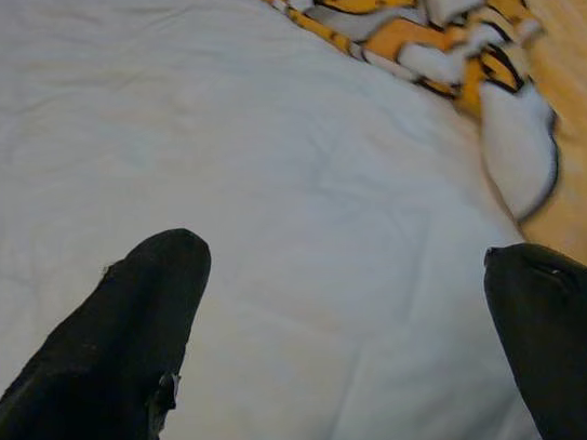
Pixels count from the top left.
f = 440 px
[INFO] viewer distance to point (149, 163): 41.2 centimeters
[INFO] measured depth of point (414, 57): 42.4 centimeters
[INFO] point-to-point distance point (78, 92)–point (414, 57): 37.9 centimeters
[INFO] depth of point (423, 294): 29.2 centimeters
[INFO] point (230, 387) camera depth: 26.8 centimeters
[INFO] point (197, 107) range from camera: 46.2 centimeters
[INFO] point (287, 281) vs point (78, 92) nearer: Point (287, 281)
